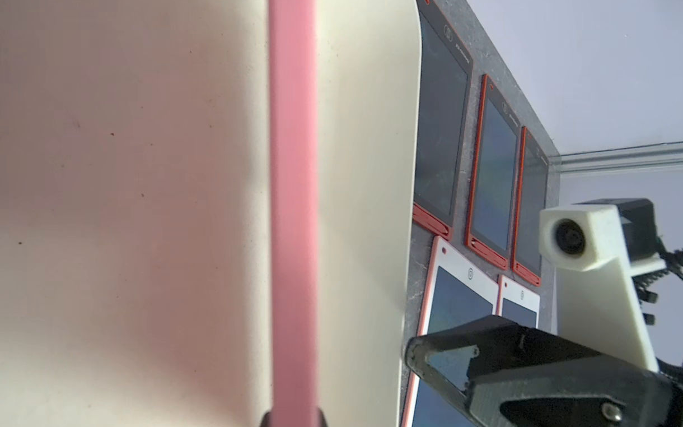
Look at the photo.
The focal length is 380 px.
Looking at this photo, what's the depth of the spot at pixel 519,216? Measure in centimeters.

64 centimeters

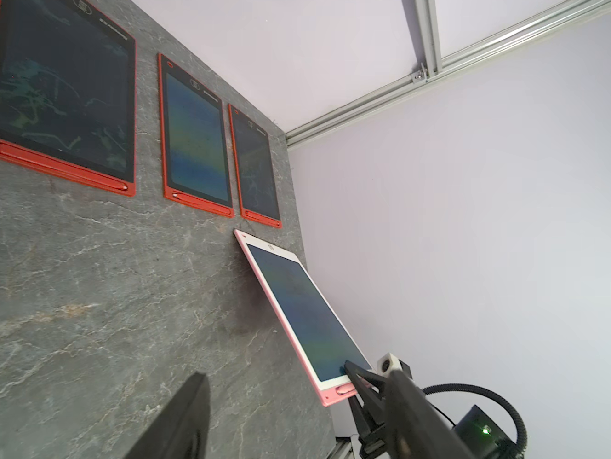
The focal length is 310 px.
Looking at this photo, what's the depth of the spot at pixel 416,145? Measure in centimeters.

76 centimeters

